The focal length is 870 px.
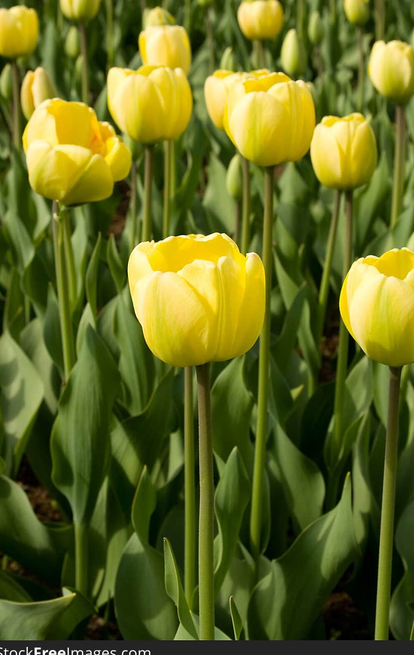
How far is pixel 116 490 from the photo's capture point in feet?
4.87

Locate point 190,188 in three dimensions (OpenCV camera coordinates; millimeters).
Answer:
(-47, -385, 2421)

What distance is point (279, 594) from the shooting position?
1.27 m

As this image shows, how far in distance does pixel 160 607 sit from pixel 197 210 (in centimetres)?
149

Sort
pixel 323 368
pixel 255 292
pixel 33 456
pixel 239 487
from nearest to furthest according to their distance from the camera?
pixel 255 292
pixel 239 487
pixel 33 456
pixel 323 368

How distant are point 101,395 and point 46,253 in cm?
93

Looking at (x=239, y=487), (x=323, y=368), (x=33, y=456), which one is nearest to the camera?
(x=239, y=487)

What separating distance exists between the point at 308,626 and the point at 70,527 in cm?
43

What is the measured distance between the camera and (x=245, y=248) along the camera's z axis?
1652 mm

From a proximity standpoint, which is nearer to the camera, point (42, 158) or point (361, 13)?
point (42, 158)

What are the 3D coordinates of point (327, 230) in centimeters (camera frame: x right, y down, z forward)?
(33, -27, 242)

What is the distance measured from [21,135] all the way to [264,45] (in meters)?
0.99

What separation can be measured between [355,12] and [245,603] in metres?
2.29

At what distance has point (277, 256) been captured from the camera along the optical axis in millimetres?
2115

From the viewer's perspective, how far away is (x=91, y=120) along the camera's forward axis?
4.77 feet

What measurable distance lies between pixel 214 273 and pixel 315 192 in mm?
2139

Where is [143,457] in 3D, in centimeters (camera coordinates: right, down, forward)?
(-11, 22, 150)

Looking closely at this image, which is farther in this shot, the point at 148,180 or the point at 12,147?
the point at 12,147

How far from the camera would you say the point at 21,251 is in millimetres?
2196

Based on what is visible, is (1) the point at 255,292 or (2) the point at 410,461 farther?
(2) the point at 410,461

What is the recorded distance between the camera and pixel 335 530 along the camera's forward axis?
48.8 inches

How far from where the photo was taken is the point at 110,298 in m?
2.19

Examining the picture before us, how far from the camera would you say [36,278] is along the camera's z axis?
2072mm
